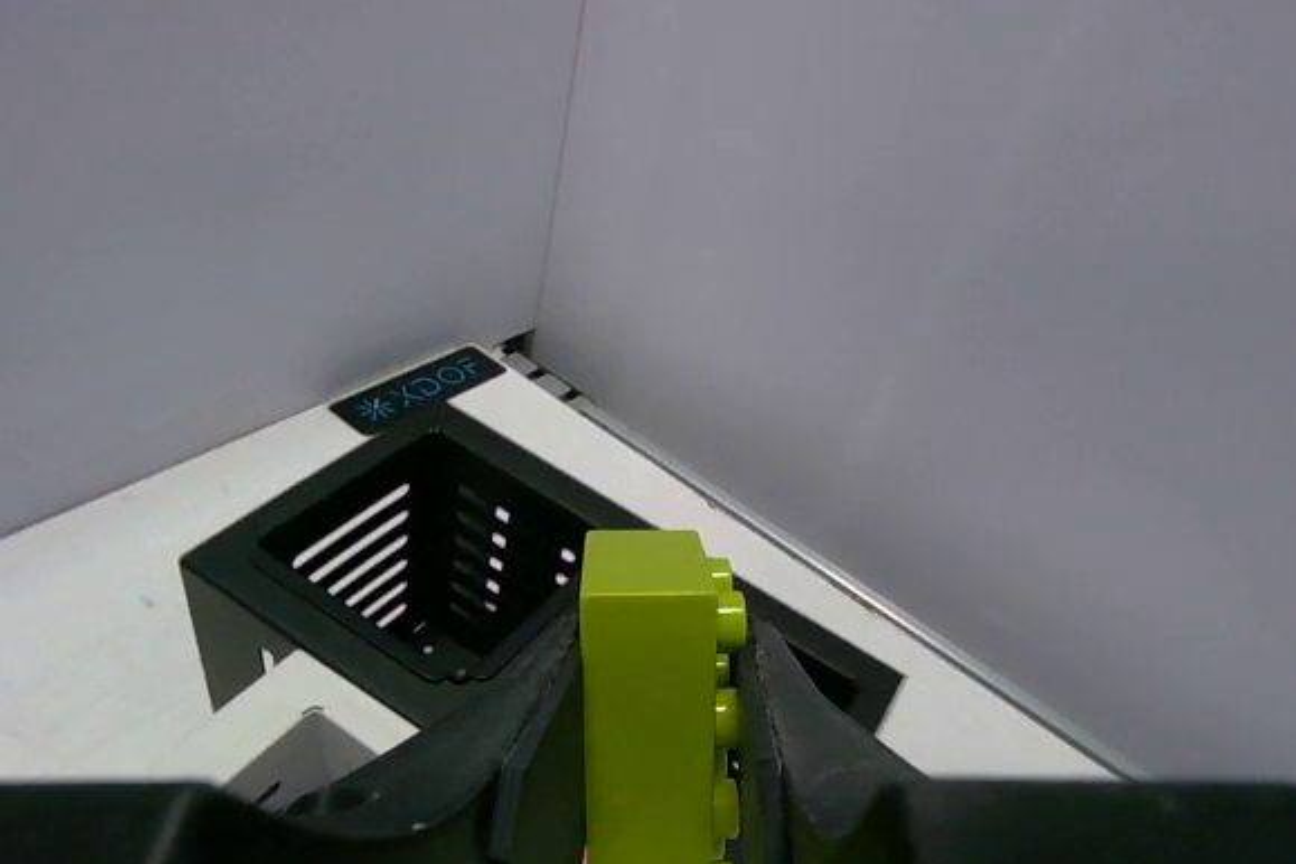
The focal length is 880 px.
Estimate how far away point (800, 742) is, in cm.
9.1
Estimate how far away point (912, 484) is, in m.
0.502
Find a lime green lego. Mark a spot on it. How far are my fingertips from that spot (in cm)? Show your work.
Where the fingertips would meet: at (667, 640), depth ≈ 14.9 cm
Lime green lego: at (663, 616), depth ≈ 12.7 cm
Forward = object depth − fingertip depth = 12.7 − 14.9 = -2.2 cm
Right of the fingertips ≈ 0.0 cm
Down from the fingertips ≈ -0.6 cm
Straight-line distance = √(forward² + right² + down²) = √((-2.2)² + 0.0² + (-0.6)²) = 2.3 cm
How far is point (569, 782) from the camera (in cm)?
12.0
